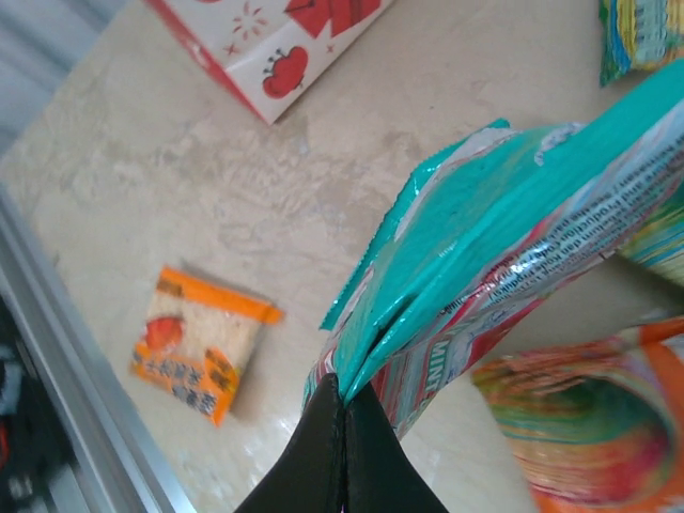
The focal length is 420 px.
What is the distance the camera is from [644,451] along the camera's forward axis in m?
0.152

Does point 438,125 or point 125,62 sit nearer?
point 438,125

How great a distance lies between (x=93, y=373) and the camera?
0.317 meters

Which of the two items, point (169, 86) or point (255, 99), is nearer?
point (255, 99)

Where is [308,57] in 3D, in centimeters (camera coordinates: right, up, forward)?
(-2.2, 13.6, 29.0)

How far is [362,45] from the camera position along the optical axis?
0.307 metres

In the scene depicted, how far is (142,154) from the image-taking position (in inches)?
14.45

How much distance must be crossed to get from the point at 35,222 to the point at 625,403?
0.474m

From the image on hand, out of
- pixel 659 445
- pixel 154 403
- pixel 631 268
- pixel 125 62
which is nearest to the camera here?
pixel 659 445

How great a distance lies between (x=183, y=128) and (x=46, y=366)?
0.223m

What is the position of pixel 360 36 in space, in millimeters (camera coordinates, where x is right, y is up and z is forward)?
(16, 161, 311)

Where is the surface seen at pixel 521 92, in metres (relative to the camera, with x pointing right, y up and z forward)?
(0.107, 0.095, 0.246)

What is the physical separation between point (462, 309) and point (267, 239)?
0.211m

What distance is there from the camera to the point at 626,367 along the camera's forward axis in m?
0.167

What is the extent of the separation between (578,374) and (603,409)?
16 millimetres

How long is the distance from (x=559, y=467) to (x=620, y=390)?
0.038m

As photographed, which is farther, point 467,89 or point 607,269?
point 467,89

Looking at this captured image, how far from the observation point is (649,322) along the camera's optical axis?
188 millimetres

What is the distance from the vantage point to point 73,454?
295mm

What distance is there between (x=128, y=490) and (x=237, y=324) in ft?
0.445

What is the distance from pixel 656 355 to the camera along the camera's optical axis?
16.6 cm

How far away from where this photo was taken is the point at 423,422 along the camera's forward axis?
0.212 m

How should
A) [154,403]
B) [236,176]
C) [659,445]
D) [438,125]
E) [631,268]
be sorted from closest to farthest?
1. [659,445]
2. [631,268]
3. [438,125]
4. [154,403]
5. [236,176]
